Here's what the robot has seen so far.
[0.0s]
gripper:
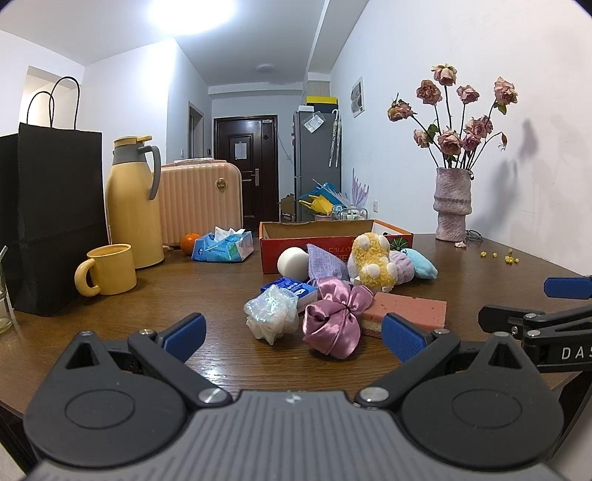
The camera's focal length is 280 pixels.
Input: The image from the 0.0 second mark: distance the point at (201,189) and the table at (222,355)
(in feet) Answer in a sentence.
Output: The actual distance between the point at (201,189) and the table at (222,355) is close to 1.8 feet.
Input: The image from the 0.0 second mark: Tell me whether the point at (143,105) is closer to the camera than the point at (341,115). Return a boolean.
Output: true
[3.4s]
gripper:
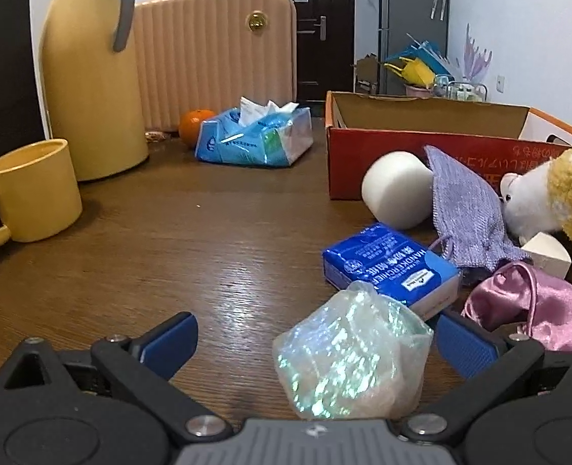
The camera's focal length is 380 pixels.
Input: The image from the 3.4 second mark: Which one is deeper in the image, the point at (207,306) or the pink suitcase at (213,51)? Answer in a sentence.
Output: Comparing how far the pink suitcase at (213,51) and the point at (207,306) are from the camera, the farther is the pink suitcase at (213,51).
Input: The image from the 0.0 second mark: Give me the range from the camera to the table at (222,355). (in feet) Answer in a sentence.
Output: The estimated depth of the table at (222,355) from the camera is 0.9 feet.
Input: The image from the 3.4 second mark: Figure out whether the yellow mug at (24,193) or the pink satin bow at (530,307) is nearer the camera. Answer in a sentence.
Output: Of the pink satin bow at (530,307) and the yellow mug at (24,193), the shallower in depth is the pink satin bow.
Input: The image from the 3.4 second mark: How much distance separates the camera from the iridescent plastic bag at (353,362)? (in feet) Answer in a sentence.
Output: From the lens, the iridescent plastic bag at (353,362) is about 0.4 feet away.
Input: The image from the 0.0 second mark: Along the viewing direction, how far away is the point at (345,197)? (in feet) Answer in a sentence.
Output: The point at (345,197) sits 10.1 feet from the camera.
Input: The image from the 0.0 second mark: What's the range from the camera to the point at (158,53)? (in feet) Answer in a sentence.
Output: Looking through the camera, the point at (158,53) is about 7.6 feet away.
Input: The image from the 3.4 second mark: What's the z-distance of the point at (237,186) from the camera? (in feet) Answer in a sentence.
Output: The camera depth at the point at (237,186) is 1.3 feet.
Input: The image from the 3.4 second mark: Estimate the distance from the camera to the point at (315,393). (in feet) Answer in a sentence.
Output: Looking through the camera, the point at (315,393) is about 0.4 feet away.
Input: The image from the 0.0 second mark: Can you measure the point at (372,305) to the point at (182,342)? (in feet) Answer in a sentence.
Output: The point at (372,305) and the point at (182,342) sit about 0.9 feet from each other.
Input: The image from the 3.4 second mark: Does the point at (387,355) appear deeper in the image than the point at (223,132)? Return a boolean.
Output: false
